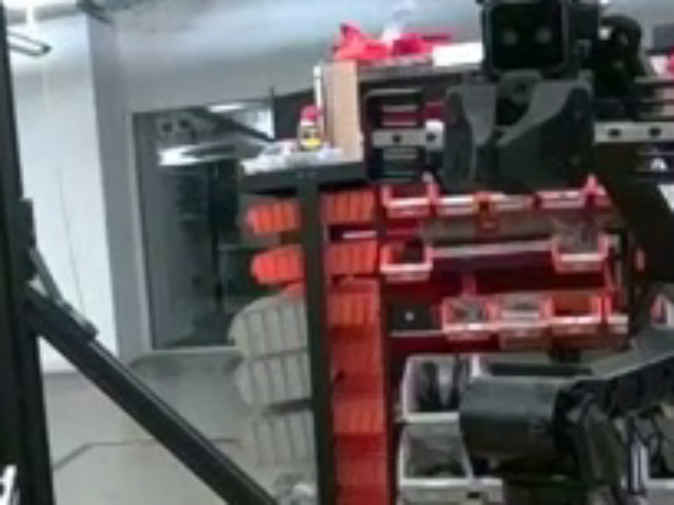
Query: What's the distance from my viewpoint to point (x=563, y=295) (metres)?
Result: roughly 2.40 m
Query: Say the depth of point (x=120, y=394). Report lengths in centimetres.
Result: roughly 72 cm
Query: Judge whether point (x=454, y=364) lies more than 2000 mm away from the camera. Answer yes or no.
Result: yes
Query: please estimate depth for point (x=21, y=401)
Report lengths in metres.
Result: roughly 0.72 m
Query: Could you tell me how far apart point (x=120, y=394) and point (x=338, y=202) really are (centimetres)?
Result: roughly 195 cm
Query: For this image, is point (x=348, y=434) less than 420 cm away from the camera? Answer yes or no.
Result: yes
